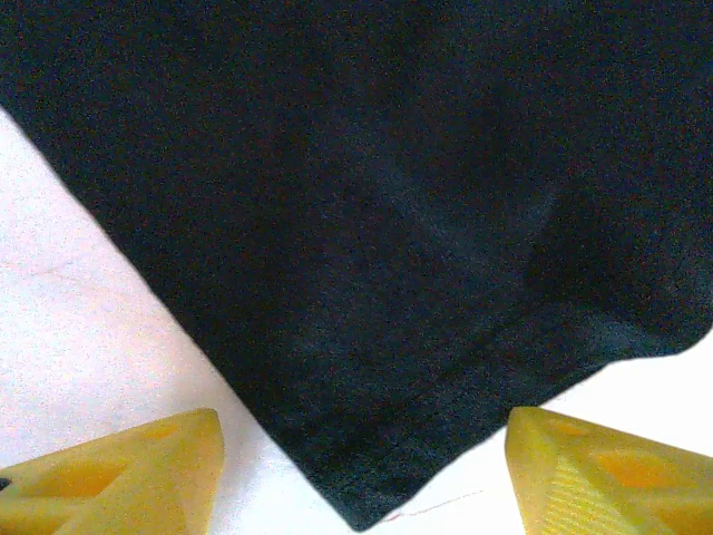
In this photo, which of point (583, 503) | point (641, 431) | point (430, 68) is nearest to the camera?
point (583, 503)

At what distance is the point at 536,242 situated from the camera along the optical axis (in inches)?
4.10

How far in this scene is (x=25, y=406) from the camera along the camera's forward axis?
0.106m

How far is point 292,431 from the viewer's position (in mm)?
110

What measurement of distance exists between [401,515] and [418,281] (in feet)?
0.217

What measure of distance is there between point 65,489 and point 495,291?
93 millimetres

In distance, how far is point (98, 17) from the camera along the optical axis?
0.295ft

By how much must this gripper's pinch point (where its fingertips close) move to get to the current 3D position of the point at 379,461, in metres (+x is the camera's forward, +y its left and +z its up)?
(0.019, -0.004, -0.015)

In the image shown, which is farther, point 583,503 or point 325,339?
point 325,339

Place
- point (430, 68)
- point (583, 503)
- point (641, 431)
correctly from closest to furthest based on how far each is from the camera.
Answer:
1. point (583, 503)
2. point (430, 68)
3. point (641, 431)

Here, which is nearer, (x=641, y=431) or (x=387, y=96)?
(x=387, y=96)

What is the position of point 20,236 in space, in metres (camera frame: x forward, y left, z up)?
(0.099, 0.076, 0.007)

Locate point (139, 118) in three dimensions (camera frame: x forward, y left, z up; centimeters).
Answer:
(9.4, 4.7, 3.2)

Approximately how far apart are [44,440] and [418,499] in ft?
0.320

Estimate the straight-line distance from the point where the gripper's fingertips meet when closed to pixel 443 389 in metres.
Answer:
0.027

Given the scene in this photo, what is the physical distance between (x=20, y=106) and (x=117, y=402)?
2.78 inches

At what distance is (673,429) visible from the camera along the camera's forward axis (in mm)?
119

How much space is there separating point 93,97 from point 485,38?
0.281 feet

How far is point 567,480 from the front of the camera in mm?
68

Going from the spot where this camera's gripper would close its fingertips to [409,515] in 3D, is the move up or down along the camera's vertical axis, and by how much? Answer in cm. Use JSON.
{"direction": "down", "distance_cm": 3.3}

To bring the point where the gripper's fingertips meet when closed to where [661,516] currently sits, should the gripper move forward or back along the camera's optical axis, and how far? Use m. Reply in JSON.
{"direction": "back", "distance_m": 0.035}

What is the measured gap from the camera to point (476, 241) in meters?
0.104

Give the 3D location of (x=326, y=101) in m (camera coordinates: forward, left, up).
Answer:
(0.096, 0.007, 0.036)

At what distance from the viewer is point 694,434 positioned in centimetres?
12.0

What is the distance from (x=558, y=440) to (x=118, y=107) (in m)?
0.109

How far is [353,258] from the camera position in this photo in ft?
0.339
